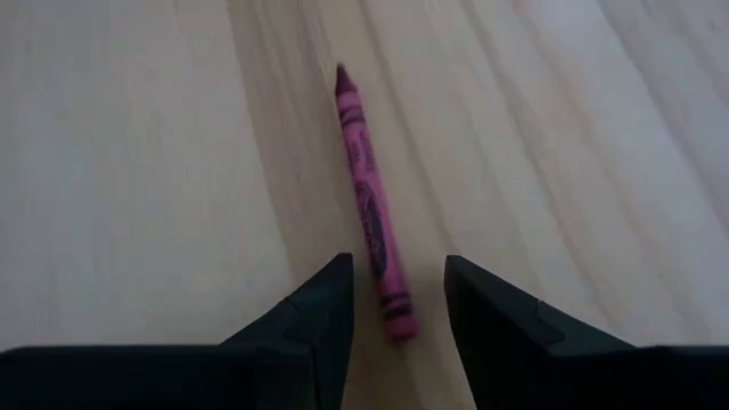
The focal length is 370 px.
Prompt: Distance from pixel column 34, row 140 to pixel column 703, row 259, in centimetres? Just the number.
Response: 22.3

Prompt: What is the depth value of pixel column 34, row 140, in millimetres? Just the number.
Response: 120

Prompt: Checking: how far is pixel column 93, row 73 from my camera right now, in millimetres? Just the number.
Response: 128

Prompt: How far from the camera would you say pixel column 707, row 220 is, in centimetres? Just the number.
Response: 12.4

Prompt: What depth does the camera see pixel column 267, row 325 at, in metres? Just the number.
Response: 0.065

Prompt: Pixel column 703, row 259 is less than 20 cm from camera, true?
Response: yep

